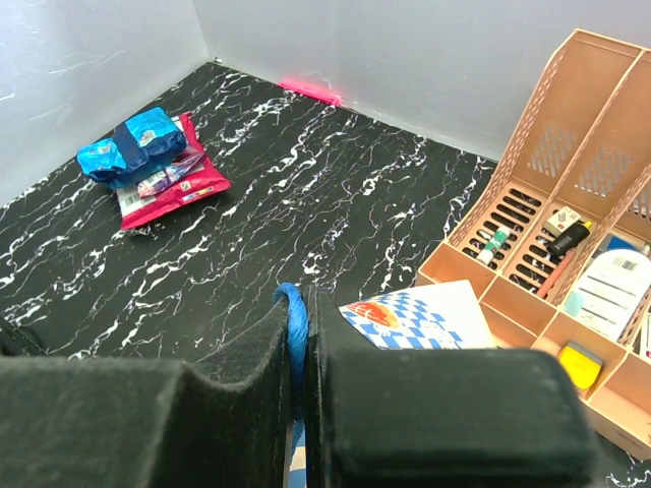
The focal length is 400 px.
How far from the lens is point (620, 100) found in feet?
1.66

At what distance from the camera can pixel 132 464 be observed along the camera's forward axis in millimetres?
31

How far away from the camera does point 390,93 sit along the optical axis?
2.635 ft

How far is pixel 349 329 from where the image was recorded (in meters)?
0.10

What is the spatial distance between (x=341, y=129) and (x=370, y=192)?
0.611ft

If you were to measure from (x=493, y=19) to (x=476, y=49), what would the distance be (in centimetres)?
5.1

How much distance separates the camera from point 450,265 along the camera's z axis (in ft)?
1.82

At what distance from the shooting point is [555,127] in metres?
0.59

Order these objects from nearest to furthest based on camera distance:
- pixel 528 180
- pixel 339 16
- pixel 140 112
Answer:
pixel 528 180 < pixel 339 16 < pixel 140 112

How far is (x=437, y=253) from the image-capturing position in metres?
0.54

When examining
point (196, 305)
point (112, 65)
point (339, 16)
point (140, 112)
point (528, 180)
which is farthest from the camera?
point (140, 112)

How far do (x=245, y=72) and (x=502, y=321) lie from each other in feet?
2.65

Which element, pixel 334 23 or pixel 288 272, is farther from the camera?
pixel 334 23

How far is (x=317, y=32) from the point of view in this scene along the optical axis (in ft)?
2.63

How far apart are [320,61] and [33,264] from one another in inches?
26.08

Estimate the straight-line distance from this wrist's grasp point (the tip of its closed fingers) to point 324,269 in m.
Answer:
0.48

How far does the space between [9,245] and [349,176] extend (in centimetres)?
60.5

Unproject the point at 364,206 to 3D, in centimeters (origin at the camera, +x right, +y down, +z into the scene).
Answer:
(6.7, -7.1, 69.9)

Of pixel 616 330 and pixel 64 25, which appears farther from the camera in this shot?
pixel 64 25

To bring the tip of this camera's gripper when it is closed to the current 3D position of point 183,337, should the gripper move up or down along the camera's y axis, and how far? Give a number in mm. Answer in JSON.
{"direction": "down", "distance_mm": 111}

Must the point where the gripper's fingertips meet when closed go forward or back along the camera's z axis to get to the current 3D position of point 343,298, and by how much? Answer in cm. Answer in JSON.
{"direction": "forward", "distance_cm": 44.7}

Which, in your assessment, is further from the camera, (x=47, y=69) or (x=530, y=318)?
(x=47, y=69)

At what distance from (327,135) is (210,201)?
0.27m

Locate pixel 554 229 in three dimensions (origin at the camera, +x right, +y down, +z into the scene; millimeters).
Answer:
(365, -30, 633)

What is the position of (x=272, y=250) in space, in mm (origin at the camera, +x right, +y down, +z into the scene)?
(-88, 5, 652)

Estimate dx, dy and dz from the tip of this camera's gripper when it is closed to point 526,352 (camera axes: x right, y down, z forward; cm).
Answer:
(2.6, -0.8, -11.5)

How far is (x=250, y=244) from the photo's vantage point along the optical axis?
0.66 metres
